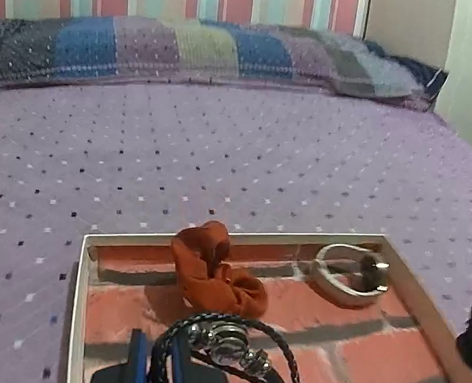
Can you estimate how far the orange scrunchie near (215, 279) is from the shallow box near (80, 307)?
Around 10.6 centimetres.
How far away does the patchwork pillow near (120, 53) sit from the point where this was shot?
Around 85.7 centimetres.
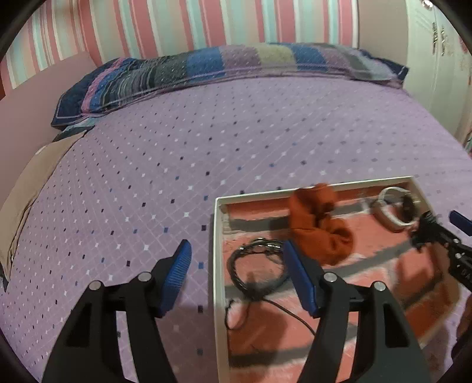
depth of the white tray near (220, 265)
Around 16.2 centimetres.
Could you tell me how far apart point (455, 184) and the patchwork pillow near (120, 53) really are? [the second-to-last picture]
Around 84.5 centimetres.
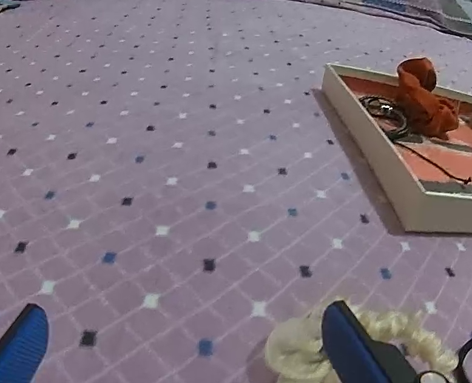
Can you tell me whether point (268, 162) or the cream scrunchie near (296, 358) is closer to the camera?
The cream scrunchie near (296, 358).
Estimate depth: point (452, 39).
Around 93.6 centimetres.
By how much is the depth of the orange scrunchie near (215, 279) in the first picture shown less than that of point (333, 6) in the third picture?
69.0 centimetres.
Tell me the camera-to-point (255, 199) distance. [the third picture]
Around 25.0 centimetres.
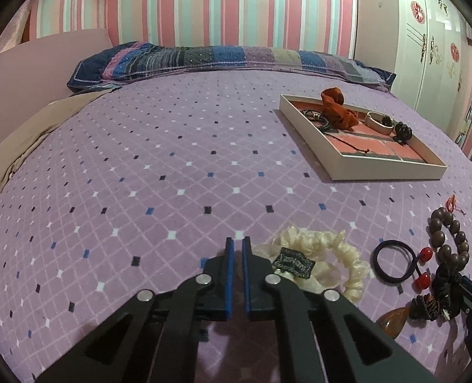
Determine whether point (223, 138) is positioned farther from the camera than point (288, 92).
No.
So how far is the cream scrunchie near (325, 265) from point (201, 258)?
Around 8.6 centimetres.
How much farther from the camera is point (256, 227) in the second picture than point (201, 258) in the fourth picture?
8.7 centimetres.
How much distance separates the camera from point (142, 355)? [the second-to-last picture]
Around 15.0 centimetres.
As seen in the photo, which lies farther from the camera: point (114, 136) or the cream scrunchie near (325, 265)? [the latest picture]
Point (114, 136).
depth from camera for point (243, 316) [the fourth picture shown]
Around 9.8 centimetres.
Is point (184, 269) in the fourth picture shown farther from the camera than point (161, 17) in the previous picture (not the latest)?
No.
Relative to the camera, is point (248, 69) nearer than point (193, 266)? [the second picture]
No.
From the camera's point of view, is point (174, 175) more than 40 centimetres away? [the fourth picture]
No.
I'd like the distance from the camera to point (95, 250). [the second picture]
Around 21.3 centimetres.
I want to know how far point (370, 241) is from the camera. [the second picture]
Around 18.0 centimetres.
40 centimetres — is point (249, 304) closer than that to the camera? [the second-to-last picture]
Yes.
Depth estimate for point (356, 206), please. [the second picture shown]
Around 21.6 centimetres.
